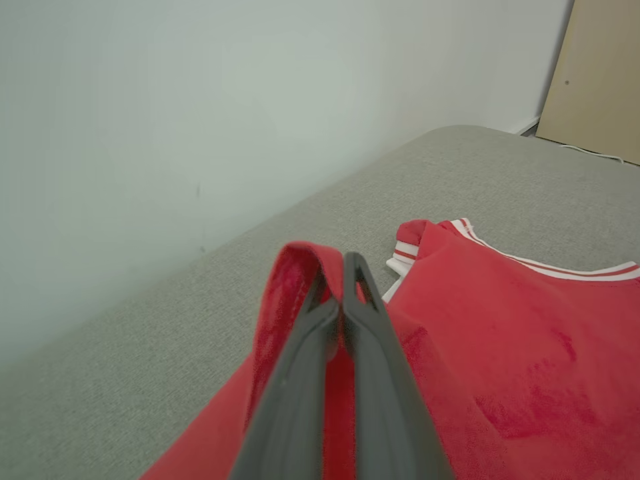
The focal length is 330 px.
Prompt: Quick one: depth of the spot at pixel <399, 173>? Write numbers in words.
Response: Forty-three centimetres

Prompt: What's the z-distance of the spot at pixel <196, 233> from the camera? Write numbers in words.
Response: Forty-five centimetres

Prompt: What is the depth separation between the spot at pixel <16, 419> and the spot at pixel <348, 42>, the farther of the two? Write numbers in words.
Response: Twenty-seven centimetres

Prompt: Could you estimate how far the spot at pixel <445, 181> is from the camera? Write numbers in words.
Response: Forty centimetres

